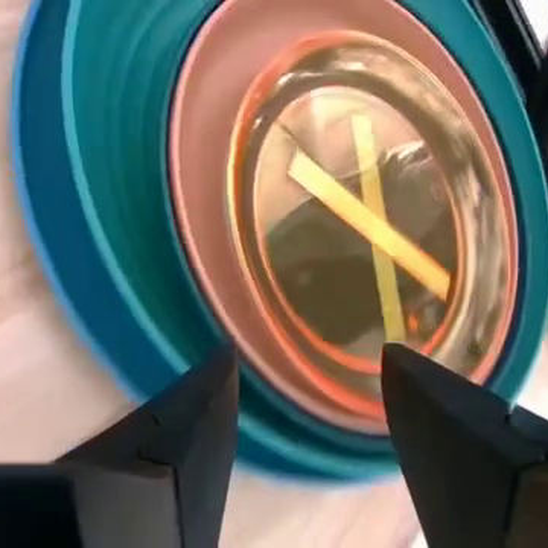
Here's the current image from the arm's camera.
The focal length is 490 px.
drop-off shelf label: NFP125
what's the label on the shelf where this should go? the shelf label is NFP125.
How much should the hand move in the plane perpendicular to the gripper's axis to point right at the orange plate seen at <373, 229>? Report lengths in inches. right: 1.2 in / up: 0.1 in
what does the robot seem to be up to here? probably stacking or unstacking dishes
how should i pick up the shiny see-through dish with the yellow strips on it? gently by the rim, it may be breakable
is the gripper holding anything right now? it doesn't seem to be holding anything, its fingers are open near the rims of the round dishes.
